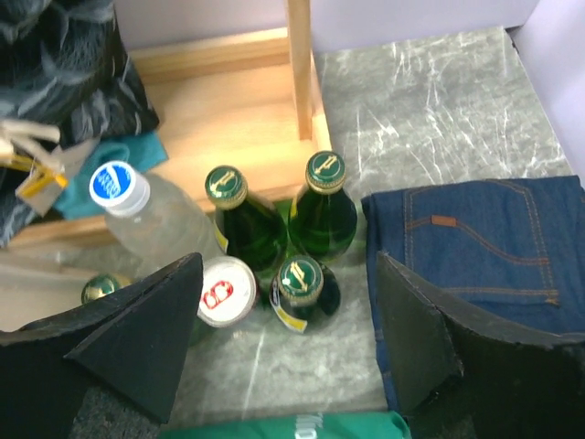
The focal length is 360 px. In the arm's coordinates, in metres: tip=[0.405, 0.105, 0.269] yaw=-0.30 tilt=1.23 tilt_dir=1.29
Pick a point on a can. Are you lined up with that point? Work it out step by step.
Can: at (230, 285)
Spot straight below the gripper: (298, 289)
Gap right in the picture ≈ -0.055 m
Gap up in the picture ≈ 0.011 m
Picture right, in the arm's axes = (cos(yaw), sin(yaw)) = (cos(-0.30), sin(-0.30)) = (0.955, -0.296)
Picture up, in the arm's axes = (-sin(yaw), cos(yaw)) = (0.296, 0.955)
Move = gap right * picture right + gap up * picture up = -0.055 * (0.955, -0.296) + 0.011 * (0.296, 0.955) = (-0.049, 0.027) m
New position = tip + move = (0.405, 0.105) + (-0.049, 0.027) = (0.356, 0.132) m
Length of the move = sqrt((-0.049)^2 + 0.027^2) = 0.056 m
Lined up (within 0.02 m)? 0.056 >= 0.02, so no
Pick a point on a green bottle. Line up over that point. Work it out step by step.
Green bottle: at (322, 214)
Spot straight below the gripper: (298, 289)
Gap right in the picture ≈ 0.016 m
Gap up in the picture ≈ 0.068 m
Picture right, in the arm's axes = (cos(yaw), sin(yaw)) = (cos(-0.30), sin(-0.30)) = (0.955, -0.296)
Picture up, in the arm's axes = (-sin(yaw), cos(yaw)) = (0.296, 0.955)
Move = gap right * picture right + gap up * picture up = 0.016 * (0.955, -0.296) + 0.068 * (0.296, 0.955) = (0.035, 0.060) m
New position = tip + move = (0.405, 0.105) + (0.035, 0.060) = (0.440, 0.165) m
Length of the move = sqrt(0.035^2 + 0.060^2) = 0.069 m
Lined up already (within 0.02 m)? 0.069 >= 0.02, so no
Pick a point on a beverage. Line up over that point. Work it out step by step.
Beverage: at (151, 215)
Spot straight below the gripper: (298, 289)
Gap right in the picture ≈ -0.102 m
Gap up in the picture ≈ 0.052 m
Picture right, in the arm's axes = (cos(yaw), sin(yaw)) = (cos(-0.30), sin(-0.30)) = (0.955, -0.296)
Picture up, in the arm's axes = (-sin(yaw), cos(yaw)) = (0.296, 0.955)
Move = gap right * picture right + gap up * picture up = -0.102 * (0.955, -0.296) + 0.052 * (0.296, 0.955) = (-0.082, 0.080) m
New position = tip + move = (0.405, 0.105) + (-0.082, 0.080) = (0.323, 0.185) m
Length of the move = sqrt((-0.082)^2 + 0.080^2) = 0.115 m
Lined up already (within 0.02 m)? 0.115 >= 0.02, so no
